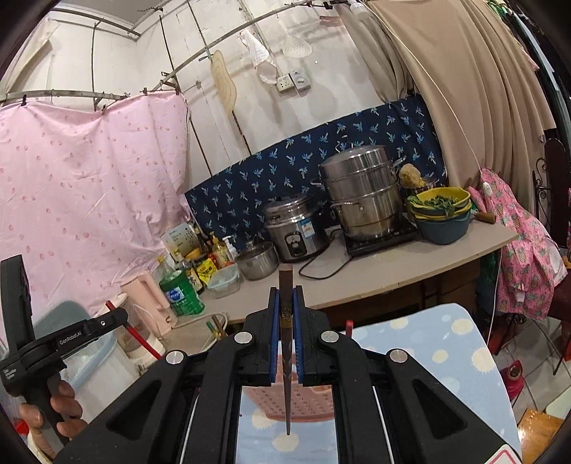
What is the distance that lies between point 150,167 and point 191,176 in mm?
359

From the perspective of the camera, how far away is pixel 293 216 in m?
0.89

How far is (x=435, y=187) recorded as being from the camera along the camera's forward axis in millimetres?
762

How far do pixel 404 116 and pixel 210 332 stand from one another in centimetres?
120.6

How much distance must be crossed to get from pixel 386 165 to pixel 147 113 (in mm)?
1205

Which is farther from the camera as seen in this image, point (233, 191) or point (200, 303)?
point (233, 191)

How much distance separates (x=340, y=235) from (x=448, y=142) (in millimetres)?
713

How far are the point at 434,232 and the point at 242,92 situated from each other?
1199 millimetres

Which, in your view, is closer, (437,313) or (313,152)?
(437,313)

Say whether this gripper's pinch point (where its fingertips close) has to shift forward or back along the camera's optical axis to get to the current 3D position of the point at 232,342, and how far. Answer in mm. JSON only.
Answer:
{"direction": "back", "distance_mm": 59}

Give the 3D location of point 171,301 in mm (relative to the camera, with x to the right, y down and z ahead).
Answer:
(-459, 243, 768)

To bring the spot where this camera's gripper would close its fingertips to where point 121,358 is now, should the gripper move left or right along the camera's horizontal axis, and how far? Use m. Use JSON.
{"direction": "left", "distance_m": 0.410}

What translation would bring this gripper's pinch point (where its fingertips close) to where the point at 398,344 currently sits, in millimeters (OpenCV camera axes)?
(242, 191, 271)

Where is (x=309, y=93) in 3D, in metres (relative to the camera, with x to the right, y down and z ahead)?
(0.123, -0.798, 1.014)

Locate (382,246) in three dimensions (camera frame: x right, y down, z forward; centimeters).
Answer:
(34.2, 2.3, 74.7)

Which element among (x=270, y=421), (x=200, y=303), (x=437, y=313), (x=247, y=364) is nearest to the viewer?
(x=247, y=364)

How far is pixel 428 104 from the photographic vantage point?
2.356 ft

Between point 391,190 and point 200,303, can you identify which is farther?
point 200,303

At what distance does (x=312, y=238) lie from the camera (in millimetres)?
914

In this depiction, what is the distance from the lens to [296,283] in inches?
31.18

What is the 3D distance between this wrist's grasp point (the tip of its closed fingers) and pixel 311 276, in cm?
65.9

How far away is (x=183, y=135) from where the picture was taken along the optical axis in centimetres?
114.1

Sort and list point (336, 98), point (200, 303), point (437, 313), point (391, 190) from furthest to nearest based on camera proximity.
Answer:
point (336, 98) > point (200, 303) > point (391, 190) > point (437, 313)

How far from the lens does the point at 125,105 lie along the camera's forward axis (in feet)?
2.55

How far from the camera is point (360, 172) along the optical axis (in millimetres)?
674

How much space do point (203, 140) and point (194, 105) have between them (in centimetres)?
25.1

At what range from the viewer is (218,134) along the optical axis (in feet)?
3.85
